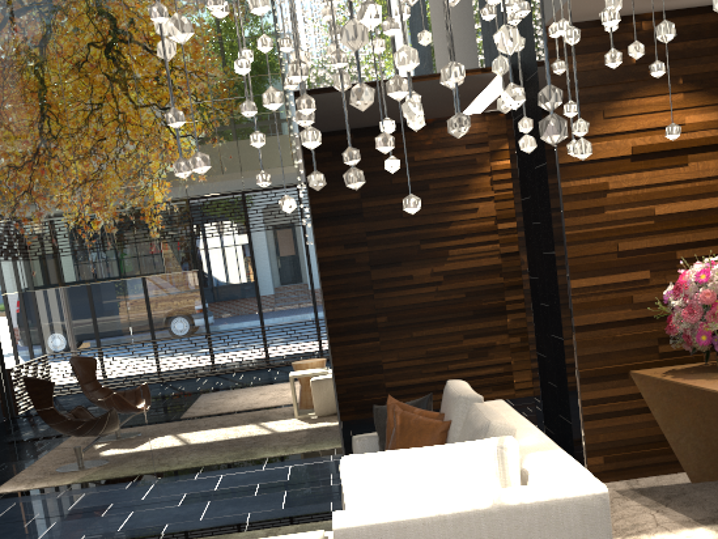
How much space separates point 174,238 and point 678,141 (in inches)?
140

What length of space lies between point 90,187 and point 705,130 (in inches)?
150

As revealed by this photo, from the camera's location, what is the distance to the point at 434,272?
11.3 m

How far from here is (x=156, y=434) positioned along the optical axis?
27.3 ft

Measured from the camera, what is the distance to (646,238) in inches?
276

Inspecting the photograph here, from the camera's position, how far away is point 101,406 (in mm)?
8298

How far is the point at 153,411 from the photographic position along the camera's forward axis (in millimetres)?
8307

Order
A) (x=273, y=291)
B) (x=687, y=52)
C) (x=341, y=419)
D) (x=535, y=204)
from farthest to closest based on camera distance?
(x=341, y=419), (x=273, y=291), (x=535, y=204), (x=687, y=52)

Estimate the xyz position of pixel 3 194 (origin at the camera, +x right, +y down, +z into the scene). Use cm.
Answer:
(-223, -45, 735)

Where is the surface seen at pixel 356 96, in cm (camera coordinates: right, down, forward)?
(0, -27, 185)

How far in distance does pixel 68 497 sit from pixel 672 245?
467 centimetres

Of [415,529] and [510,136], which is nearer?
[415,529]

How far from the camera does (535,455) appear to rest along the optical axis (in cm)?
479

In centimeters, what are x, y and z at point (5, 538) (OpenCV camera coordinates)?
(-247, 187, 776)

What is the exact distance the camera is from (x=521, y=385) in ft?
37.1

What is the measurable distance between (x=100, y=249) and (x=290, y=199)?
505 centimetres

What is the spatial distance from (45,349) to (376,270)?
3.91 m

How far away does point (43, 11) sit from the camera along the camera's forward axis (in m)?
7.35

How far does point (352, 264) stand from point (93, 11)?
447cm

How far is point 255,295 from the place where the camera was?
8316mm

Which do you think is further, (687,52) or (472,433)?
(687,52)

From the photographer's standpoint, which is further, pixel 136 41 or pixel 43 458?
pixel 43 458

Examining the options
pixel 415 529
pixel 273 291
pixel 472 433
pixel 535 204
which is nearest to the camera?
pixel 415 529
